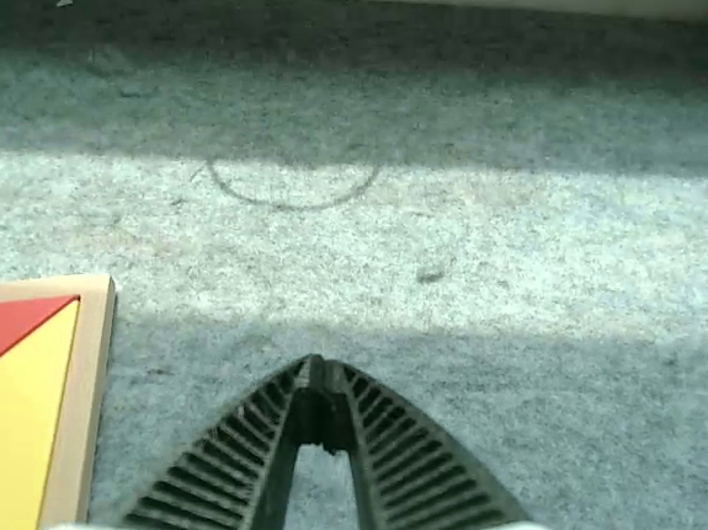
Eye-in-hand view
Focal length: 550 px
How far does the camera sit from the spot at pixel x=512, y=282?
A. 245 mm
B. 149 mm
A. 245 mm

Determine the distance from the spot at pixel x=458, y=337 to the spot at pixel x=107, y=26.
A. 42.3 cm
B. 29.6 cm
B. 29.6 cm

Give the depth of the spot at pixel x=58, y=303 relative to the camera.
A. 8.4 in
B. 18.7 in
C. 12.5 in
A. 8.4 in

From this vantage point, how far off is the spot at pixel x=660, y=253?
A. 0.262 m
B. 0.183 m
A. 0.262 m

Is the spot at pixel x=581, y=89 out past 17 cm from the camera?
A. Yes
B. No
A. Yes

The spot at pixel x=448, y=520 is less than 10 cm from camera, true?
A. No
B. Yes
B. Yes

